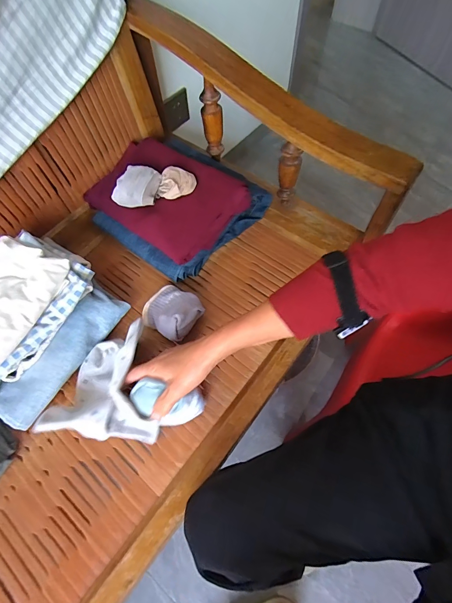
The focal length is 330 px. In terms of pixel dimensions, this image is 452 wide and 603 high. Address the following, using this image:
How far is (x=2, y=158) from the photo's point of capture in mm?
492

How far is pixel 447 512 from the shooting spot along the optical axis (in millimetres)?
339

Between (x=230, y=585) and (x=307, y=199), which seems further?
(x=307, y=199)

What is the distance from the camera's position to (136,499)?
43.1 cm

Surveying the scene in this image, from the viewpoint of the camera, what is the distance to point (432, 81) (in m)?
1.561

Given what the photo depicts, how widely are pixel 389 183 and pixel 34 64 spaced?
1.787ft

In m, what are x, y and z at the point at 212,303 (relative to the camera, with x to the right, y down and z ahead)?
(-0.024, 0.003, 0.569)

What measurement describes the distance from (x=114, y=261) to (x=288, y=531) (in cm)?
50.9

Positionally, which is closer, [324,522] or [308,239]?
[324,522]

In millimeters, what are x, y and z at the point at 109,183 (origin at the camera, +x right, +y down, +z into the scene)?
(-214, -217, 599)

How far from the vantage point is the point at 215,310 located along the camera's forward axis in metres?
0.562

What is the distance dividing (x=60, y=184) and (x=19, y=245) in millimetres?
165

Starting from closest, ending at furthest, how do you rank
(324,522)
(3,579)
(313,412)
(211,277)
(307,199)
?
(324,522), (3,579), (211,277), (313,412), (307,199)

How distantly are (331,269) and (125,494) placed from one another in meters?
0.393

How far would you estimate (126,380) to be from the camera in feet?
1.475

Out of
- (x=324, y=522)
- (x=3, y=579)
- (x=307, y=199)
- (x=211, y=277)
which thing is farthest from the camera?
(x=307, y=199)

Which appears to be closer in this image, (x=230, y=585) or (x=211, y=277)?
(x=230, y=585)

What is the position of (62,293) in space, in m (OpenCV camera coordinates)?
(-0.243, -0.011, 0.485)

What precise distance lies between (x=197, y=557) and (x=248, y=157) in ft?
4.136

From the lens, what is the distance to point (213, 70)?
50.9cm

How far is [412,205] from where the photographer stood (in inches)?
46.58

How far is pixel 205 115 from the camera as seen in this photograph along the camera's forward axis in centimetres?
60.1

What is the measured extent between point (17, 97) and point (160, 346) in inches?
16.85
